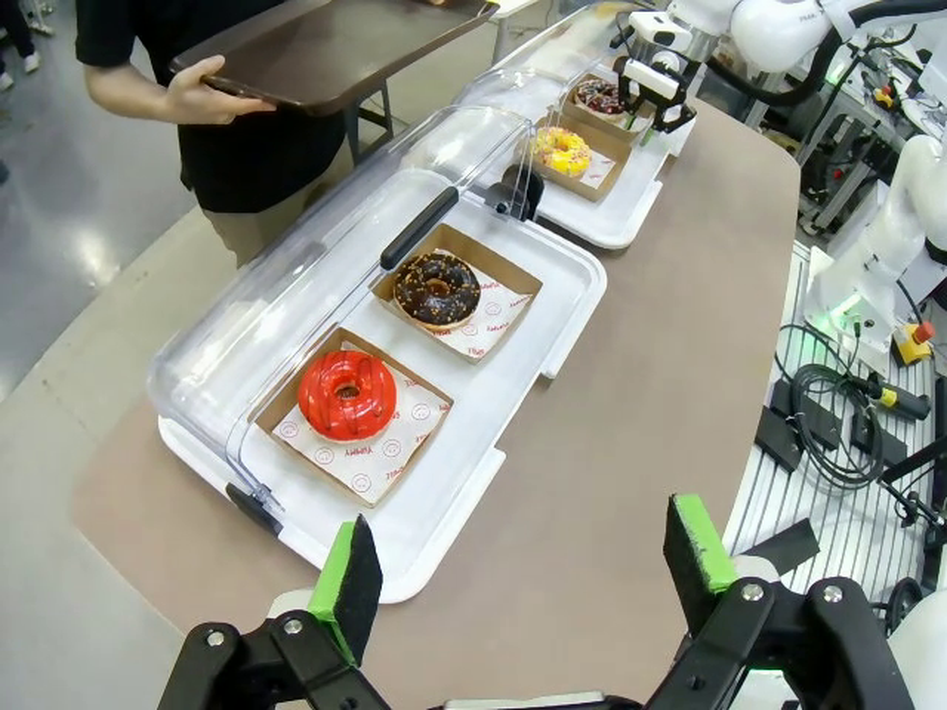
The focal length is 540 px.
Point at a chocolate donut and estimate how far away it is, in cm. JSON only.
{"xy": [435, 287], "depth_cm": 56.8}
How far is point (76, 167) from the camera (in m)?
1.257
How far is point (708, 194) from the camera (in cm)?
77.0
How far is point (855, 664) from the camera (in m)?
0.064
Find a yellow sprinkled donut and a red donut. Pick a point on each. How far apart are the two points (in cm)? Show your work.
Yellow sprinkled donut: pixel (560, 148), depth ≈ 72.2 cm
Red donut: pixel (346, 388), depth ≈ 49.7 cm
Offset in the image plane ≈ 41.2 cm
Depth offset = 72.2 − 49.7 = 22.5 cm
Distance = √(offset in the image plane² + depth offset²) = √(41.2² + 22.5²) = 46.9 cm
